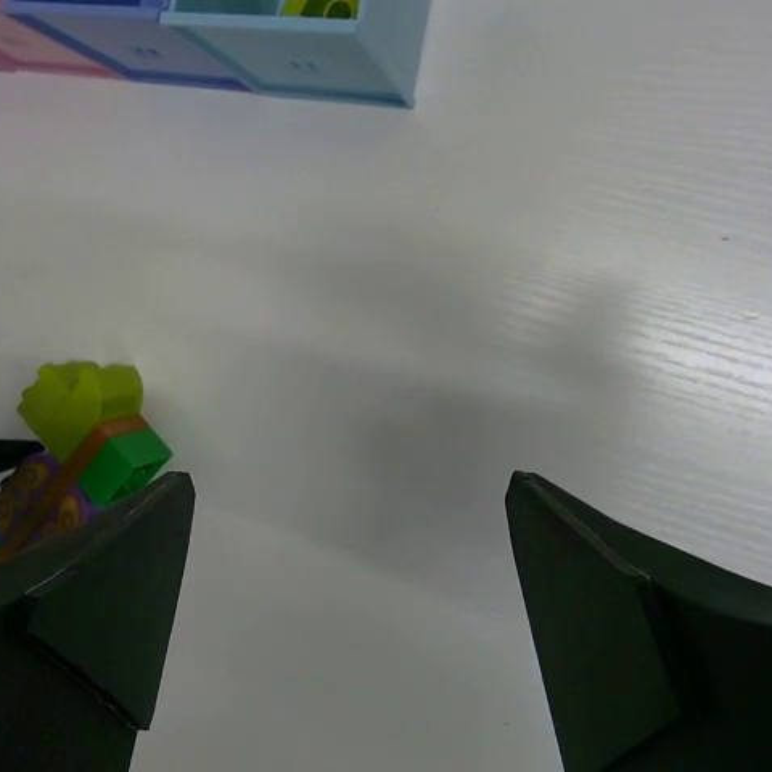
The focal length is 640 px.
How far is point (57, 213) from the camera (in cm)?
33.2
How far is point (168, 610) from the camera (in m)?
0.13
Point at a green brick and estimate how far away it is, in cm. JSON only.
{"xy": [129, 459], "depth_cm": 29.6}
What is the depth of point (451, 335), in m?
0.27
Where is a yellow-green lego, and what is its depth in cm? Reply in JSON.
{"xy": [71, 394], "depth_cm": 30.2}
